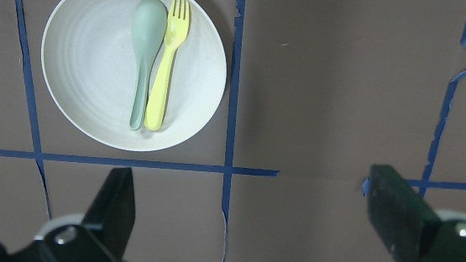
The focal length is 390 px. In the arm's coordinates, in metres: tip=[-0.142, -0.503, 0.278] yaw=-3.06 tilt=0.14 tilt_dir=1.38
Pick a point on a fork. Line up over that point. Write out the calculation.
Fork: pixel (178, 22)
Going straight down, the gripper lands at: (247, 30)
Error right in the image ≈ -0.072 m
Error up in the image ≈ 0.012 m
Image right, in the arm's axes = (cos(yaw), sin(yaw)) = (cos(-3.06), sin(-3.06)) = (-0.997, -0.082)
Image up, in the arm's axes = (-sin(yaw), cos(yaw)) = (0.082, -0.997)
Move = error right · image right + error up · image up = -0.072 · (-0.997, -0.082) + 0.012 · (0.082, -0.997) = (0.073, -0.006) m
Goal = tip + move = (-0.142, -0.503) + (0.073, -0.006) = (-0.069, -0.509) m
Distance to move = √(0.073² + (-0.006)²) = 0.073 m
Already lined up (within 0.02 m)? 0.073 ≥ 0.02, so no
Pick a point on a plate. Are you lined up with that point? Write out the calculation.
Plate: pixel (89, 65)
Going straight down, the gripper lands at: (247, 30)
Error right in the image ≈ -0.177 m
Error up in the image ≈ -0.038 m
Image right, in the arm's axes = (cos(yaw), sin(yaw)) = (cos(-3.06), sin(-3.06)) = (-0.997, -0.082)
Image up, in the arm's axes = (-sin(yaw), cos(yaw)) = (0.082, -0.997)
Move = error right · image right + error up · image up = -0.177 · (-0.997, -0.082) + (-0.038) · (0.082, -0.997) = (0.173, 0.052) m
Goal = tip + move = (-0.142, -0.503) + (0.173, 0.052) = (0.031, -0.451) m
Distance to move = √(0.173² + 0.052²) = 0.181 m
Lined up (within 0.02 m)? 0.181 ≥ 0.02, so no
